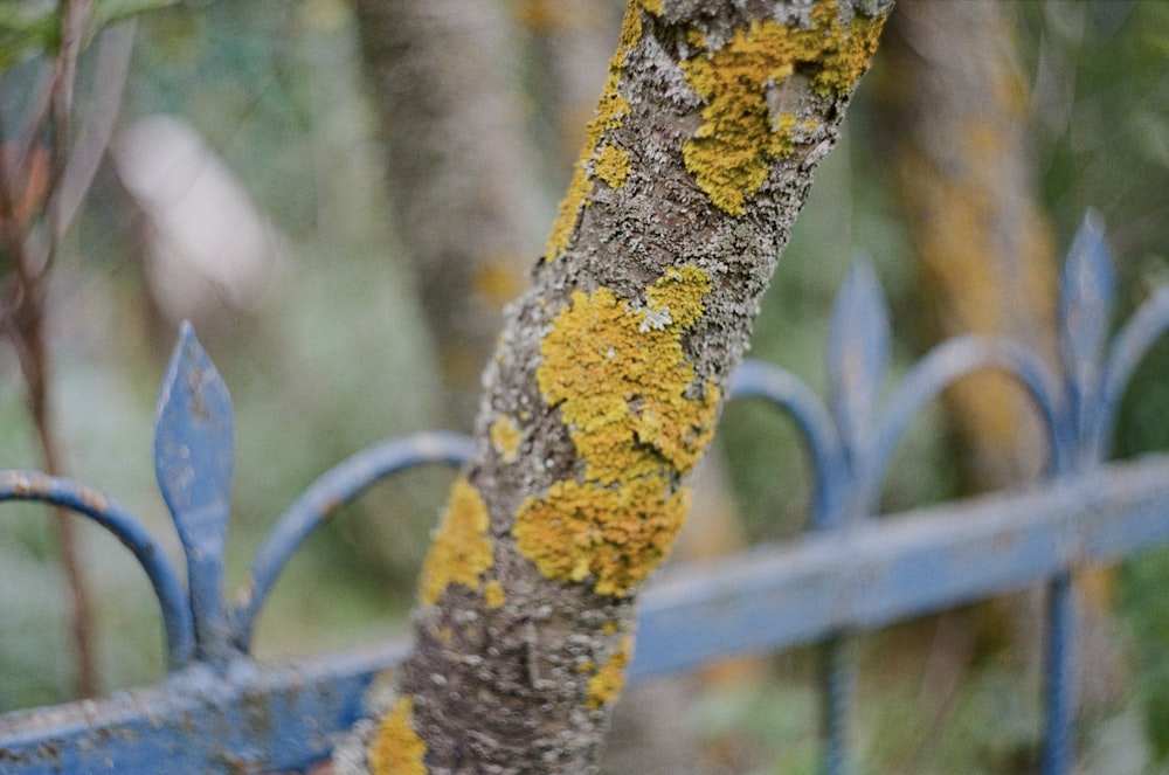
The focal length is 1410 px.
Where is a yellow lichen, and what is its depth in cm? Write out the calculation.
Position in the image: (621, 434)
Endpoints: (593, 588), (668, 270)
Size in the image = √((668 - 593)² + (588 - 270)²) = 327 px
True size ≈ 10.7 cm
Distance = focal length × true size / size in the image = 1410 × 10.7 / 327 = 46.1 cm
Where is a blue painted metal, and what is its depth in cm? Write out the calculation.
Position in the image: (196, 479)
Endpoints: (185, 323), (211, 659)
Size in the image = √((211 - 185)² + (659 - 323)²) = 337 px
True size ≈ 12.9 cm
Distance = focal length × true size / size in the image = 1410 × 12.9 / 337 = 54.0 cm
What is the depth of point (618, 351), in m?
0.451
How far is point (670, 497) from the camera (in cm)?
47.2
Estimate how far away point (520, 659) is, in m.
0.477
